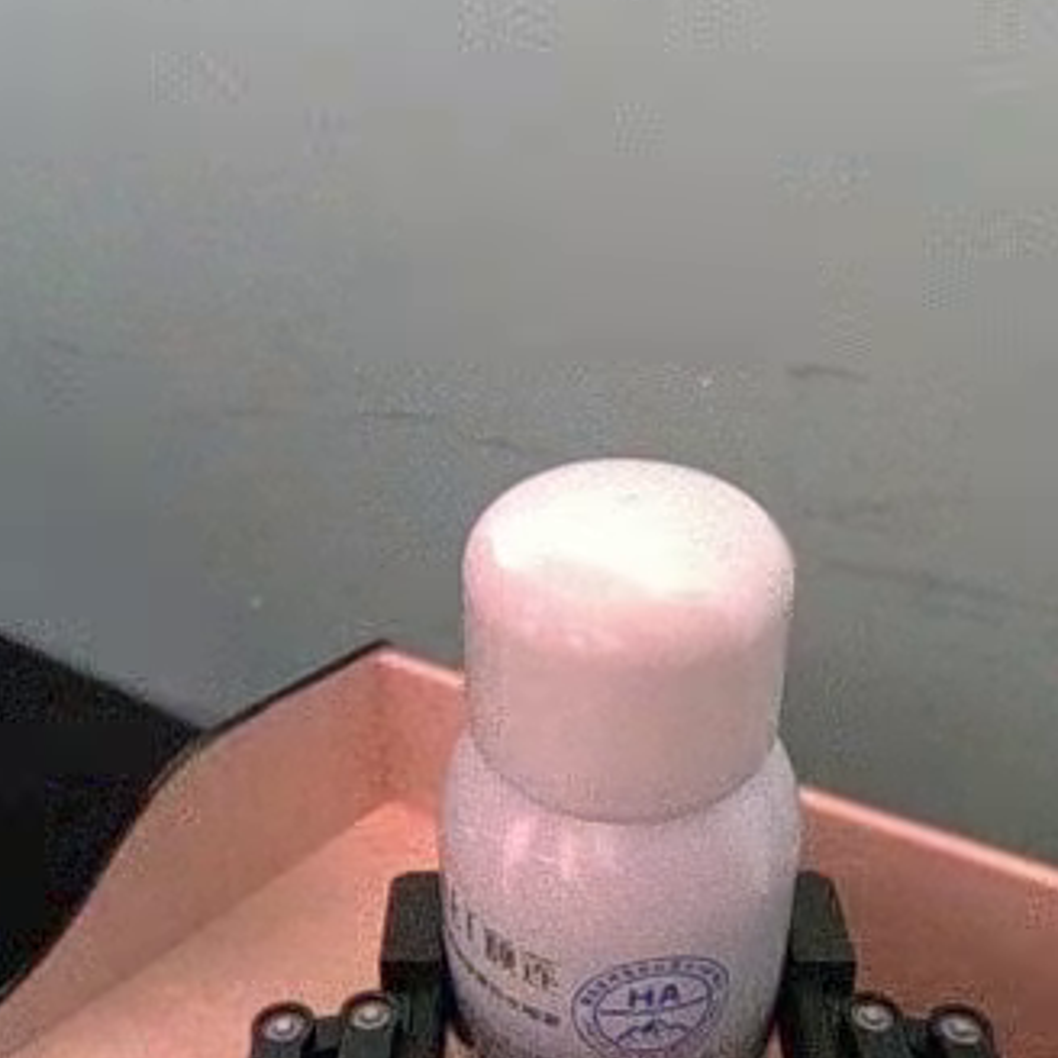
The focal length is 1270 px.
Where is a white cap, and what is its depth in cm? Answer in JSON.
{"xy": [620, 582], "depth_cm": 11.3}
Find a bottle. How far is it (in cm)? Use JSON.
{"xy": [620, 791], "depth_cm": 12.0}
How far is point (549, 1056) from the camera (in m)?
0.134
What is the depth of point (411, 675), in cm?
39.1
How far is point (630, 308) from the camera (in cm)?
40.5
